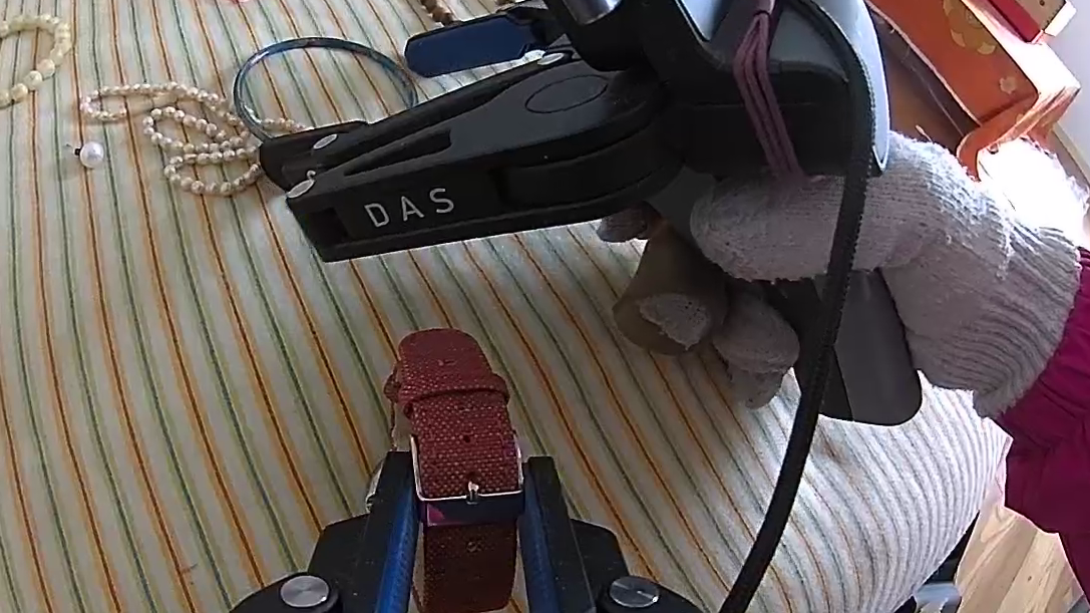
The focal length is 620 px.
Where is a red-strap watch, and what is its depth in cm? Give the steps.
Position in the image: (447, 387)
Endpoints: (439, 329), (481, 612)
Size in the image = √((481 − 439)² + (612 − 329)²) = 286 px
Physical size ≈ 6.2 cm
Distance from the camera = focal length × physical size / size in the image = 620 × 6.2 / 286 = 13.4 cm
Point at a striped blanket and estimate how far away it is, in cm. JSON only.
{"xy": [7, 396], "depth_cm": 13.9}
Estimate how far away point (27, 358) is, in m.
0.145
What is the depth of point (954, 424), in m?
0.212
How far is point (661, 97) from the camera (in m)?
0.105
